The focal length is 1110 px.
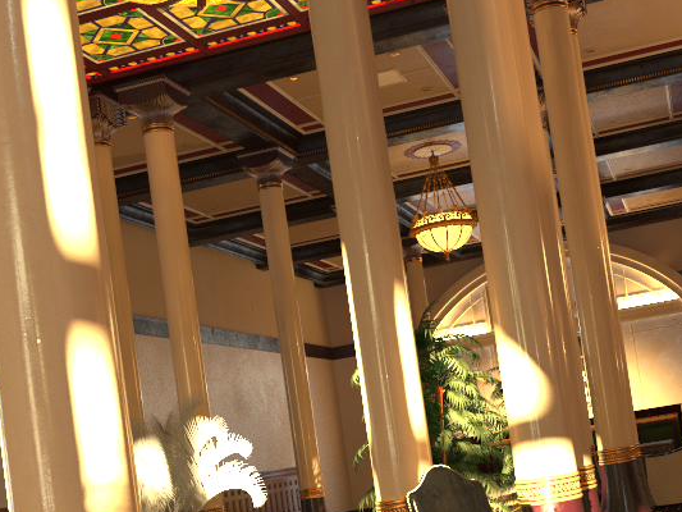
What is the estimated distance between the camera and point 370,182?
652 centimetres

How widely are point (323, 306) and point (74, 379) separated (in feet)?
87.2

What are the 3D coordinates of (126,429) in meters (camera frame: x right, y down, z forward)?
(-0.60, 0.49, 3.18)

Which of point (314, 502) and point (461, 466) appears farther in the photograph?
point (314, 502)

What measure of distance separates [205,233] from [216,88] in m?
8.18

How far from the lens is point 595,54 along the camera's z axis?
1544cm

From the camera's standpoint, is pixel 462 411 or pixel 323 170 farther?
pixel 323 170

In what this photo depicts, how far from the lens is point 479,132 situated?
634cm

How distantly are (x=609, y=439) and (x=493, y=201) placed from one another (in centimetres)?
500

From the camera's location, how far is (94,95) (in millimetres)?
13556

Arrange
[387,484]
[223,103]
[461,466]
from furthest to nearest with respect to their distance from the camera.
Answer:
[223,103], [461,466], [387,484]

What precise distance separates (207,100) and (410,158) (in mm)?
5693

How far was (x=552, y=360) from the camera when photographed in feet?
19.9

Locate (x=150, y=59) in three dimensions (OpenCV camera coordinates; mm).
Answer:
(-2210, -2237, 13610)

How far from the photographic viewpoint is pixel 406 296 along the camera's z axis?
648 cm

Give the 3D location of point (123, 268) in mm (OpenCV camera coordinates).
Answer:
(-2533, 172, 13497)

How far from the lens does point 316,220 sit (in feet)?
71.3

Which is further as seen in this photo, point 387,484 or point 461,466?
point 461,466

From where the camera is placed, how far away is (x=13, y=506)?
121 inches

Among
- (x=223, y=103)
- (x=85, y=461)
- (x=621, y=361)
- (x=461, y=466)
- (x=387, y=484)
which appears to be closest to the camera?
(x=85, y=461)

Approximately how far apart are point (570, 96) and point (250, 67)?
4.21 m

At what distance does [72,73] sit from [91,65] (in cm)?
1049

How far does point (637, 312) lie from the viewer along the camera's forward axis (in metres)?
27.0
